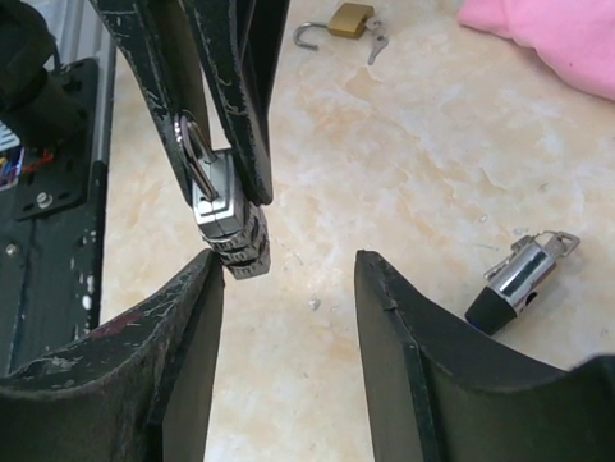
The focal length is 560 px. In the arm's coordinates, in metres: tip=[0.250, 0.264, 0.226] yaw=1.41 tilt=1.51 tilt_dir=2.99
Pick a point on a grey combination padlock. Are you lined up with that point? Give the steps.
Grey combination padlock: pixel (230, 219)
Going straight down, the gripper lands at: (388, 439)
Gap right in the image ~ -0.009 m
Gap up in the image ~ 0.000 m
Image right, in the arm's axes = (cos(yaw), sin(yaw)) = (cos(1.41), sin(1.41)) = (0.160, 0.987)
Image up, in the arm's axes = (-sin(yaw), cos(yaw)) = (-0.987, 0.160)
Move = gap right * image right + gap up * image up = -0.009 * (0.160, 0.987) + 0.000 * (-0.987, 0.160) = (-0.001, -0.009) m
Goal = tip + move = (0.250, 0.264) + (-0.001, -0.009) = (0.249, 0.255) m
Distance to move = sqrt((-0.001)**2 + (-0.009)**2) = 0.009 m
Lined up (within 0.02 m)? 0.009 < 0.02, so yes
